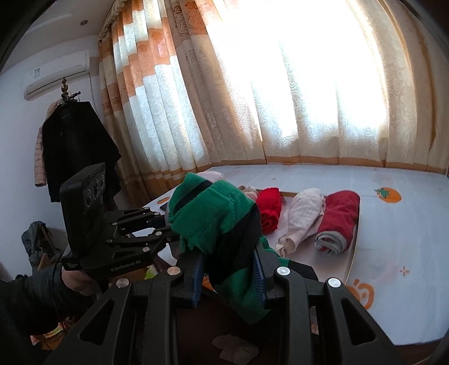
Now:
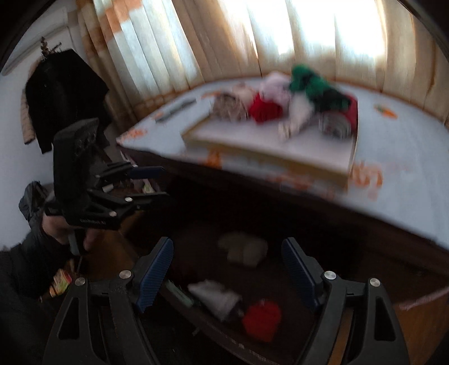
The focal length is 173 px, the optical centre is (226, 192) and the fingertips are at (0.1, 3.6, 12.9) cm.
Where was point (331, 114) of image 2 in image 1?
[327, 234]
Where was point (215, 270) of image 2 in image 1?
[208, 361]
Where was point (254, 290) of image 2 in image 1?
out of view
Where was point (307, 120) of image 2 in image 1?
[304, 236]
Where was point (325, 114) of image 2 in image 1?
[321, 235]
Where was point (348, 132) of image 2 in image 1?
[344, 247]
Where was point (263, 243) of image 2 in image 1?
[254, 348]
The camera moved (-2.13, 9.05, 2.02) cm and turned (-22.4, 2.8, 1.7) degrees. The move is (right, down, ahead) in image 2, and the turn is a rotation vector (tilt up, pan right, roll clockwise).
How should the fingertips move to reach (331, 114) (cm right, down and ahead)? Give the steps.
Match in image 1: (327, 234)
Lens distortion: too large to triangulate
Estimated depth ≈ 21.6 cm
Right of the camera ≈ 16.8 cm
Down from the camera ≈ -12.4 cm
From the fingertips = (right, down, depth) - fingertips = (16.8, -12.4, 21.6) - (0.1, 3.6, 12.9) = (16.7, -16.0, 8.7) cm
If I closed now, would that point be between the fingertips? no
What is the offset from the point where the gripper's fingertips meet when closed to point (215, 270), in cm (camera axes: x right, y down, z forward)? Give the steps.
Match in image 1: (208, 361)
Lens distortion: too large to triangulate
Estimated depth ≈ 30.6 cm
Right of the camera ≈ -2.0 cm
Down from the camera ≈ 14.8 cm
From the fingertips = (right, down, depth) - fingertips = (-2.0, 14.8, 30.6) - (0.1, 3.6, 12.9) = (-2.1, 11.2, 17.7) cm
If I closed now, would that point be between the fingertips? no
